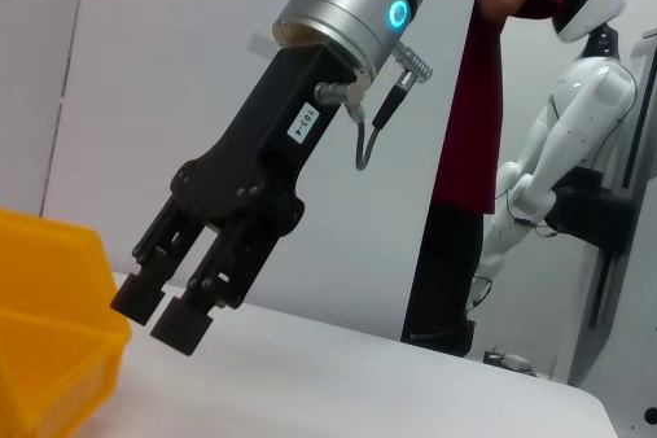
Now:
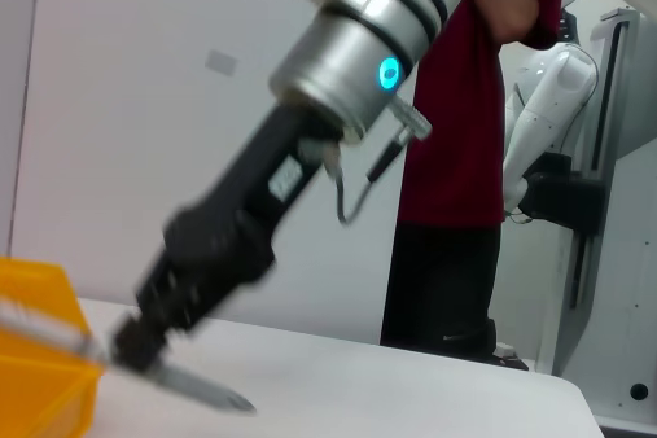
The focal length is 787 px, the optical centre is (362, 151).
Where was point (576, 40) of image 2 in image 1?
[616, 56]
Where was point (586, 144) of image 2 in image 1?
[619, 161]
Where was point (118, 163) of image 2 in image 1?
[154, 140]
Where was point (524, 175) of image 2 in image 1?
[553, 188]
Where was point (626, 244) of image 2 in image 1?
[652, 265]
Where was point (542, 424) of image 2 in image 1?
[559, 433]
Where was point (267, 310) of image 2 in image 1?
[289, 297]
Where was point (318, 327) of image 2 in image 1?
[338, 318]
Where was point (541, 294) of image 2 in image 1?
[560, 310]
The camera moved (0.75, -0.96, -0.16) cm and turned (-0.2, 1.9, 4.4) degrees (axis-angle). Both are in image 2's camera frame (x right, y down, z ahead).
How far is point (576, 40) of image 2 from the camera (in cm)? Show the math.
Same point in image 1: (616, 56)
Lens distortion: small
With the camera's turn undone = (616, 56) rotated by (0.2, -1.9, -4.4) degrees = (580, 36)
Parallax in x = 580 - 576 = 4 px, too small to triangulate
Depth ≈ 205.9 cm
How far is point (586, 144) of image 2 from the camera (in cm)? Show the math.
Same point in image 1: (619, 161)
Lens distortion: small
With the camera's turn undone = (619, 161) rotated by (0.2, -1.9, -4.4) degrees = (590, 140)
Parallax in x = 590 - 586 = 4 px, too small to triangulate
Depth ≈ 198.9 cm
